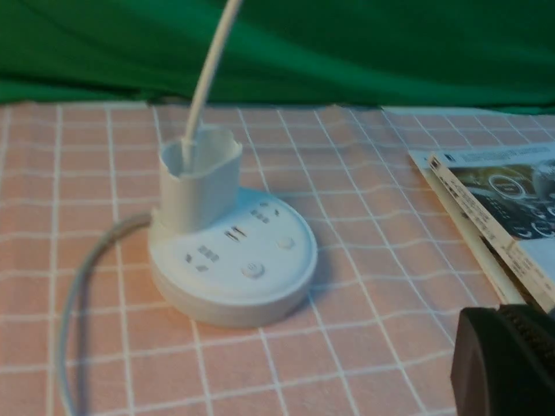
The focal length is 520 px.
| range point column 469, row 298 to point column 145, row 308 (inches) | 10.6 |
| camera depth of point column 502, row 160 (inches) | 21.1 |
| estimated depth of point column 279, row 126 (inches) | 24.0 |
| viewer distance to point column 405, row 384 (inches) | 14.7 |
